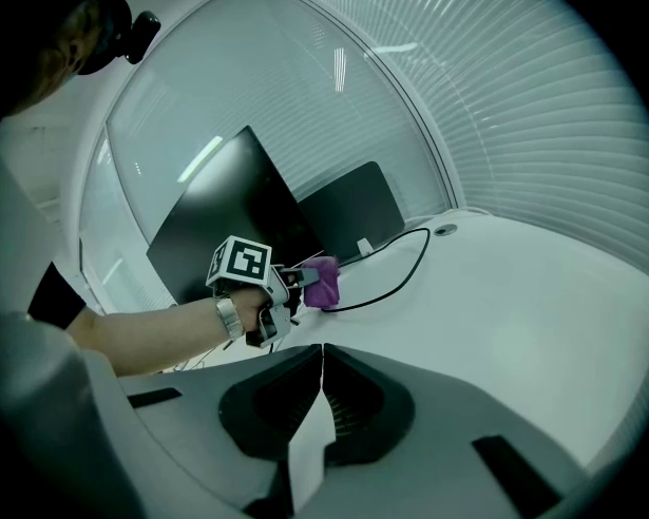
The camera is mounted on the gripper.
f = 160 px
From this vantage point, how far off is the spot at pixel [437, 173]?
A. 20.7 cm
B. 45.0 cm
B
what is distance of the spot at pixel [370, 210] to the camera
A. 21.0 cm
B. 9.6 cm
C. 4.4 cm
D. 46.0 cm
D
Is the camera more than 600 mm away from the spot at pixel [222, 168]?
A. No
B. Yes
A
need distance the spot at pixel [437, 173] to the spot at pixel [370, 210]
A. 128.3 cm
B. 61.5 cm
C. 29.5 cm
C
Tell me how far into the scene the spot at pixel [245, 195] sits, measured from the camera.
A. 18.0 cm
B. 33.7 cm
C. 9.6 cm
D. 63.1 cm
B
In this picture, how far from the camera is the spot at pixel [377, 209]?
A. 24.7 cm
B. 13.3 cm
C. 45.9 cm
C
